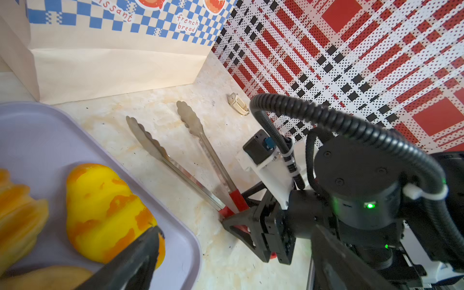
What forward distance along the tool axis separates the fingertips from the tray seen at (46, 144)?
100 mm
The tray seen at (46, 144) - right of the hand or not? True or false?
false
